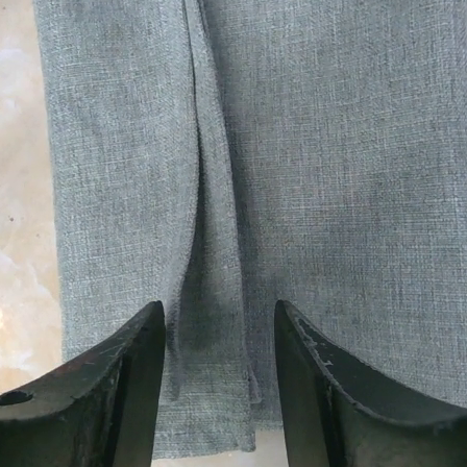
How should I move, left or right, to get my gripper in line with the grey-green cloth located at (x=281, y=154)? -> Hmm, right.
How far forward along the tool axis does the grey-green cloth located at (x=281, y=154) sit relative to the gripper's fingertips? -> About 60 millimetres, forward only.
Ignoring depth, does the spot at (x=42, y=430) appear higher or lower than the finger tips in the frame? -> The spot at (x=42, y=430) is lower in the frame.
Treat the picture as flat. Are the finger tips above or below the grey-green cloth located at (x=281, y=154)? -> In the picture, the finger tips are below the grey-green cloth located at (x=281, y=154).
